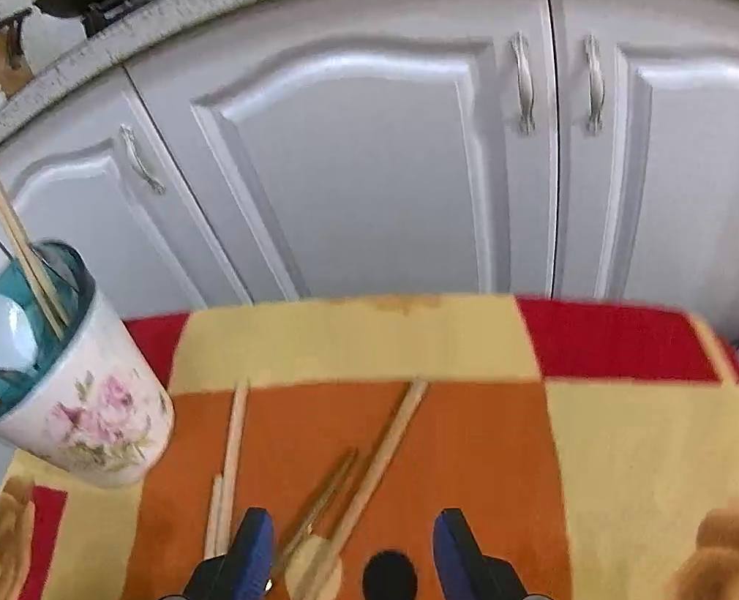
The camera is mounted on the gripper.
### Depth estimate for the cup, please. Don't guess: give "null" if it isn't shown.
~0.21 m

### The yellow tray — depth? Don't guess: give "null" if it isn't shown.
null

### Who's closer to the camera, the spot at x=129, y=239 or the spot at x=104, y=585?
the spot at x=104, y=585

